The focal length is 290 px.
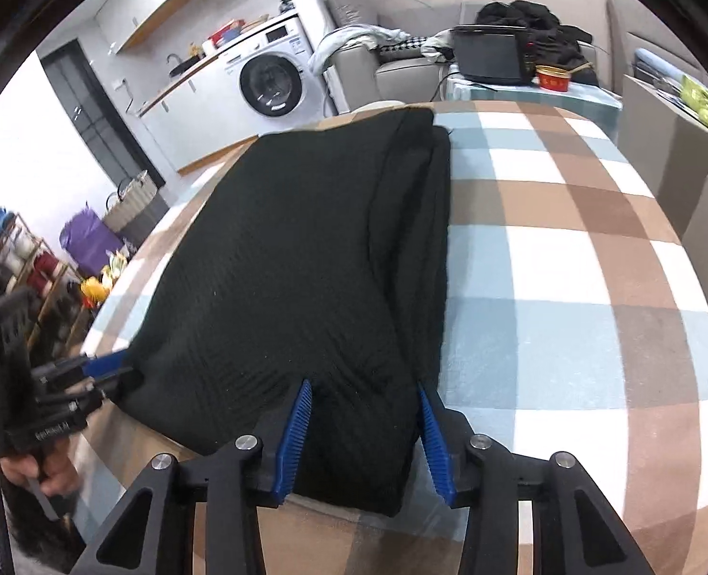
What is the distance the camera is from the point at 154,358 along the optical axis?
198 mm

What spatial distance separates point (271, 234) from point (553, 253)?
205mm

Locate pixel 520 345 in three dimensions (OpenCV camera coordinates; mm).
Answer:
(90, 30, 138)

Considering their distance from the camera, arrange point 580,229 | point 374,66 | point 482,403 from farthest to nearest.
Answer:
point 374,66, point 580,229, point 482,403

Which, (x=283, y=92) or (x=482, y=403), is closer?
(x=482, y=403)

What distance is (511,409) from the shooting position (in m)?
0.120

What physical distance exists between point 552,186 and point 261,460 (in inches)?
11.14

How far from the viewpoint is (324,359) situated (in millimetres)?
141

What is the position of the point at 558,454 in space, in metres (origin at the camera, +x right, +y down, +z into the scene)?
(0.060, 0.047, 0.059)

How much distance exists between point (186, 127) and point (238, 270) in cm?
275.2

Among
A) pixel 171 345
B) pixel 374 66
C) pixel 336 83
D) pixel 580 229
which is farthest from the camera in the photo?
pixel 336 83

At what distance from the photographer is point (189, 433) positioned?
0.147m

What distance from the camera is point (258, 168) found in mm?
302

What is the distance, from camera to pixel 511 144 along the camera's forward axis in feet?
0.868

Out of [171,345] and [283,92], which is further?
[283,92]

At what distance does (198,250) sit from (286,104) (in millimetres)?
1865

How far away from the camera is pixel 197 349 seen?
0.585ft

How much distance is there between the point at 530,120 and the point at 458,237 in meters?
0.278

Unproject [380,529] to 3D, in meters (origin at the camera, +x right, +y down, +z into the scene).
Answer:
(0.012, 0.113, 0.103)

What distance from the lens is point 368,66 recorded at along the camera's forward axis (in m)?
1.254

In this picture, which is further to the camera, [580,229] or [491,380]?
[580,229]

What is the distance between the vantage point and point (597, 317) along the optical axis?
12.9 cm

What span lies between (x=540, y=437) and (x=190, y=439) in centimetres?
20.0
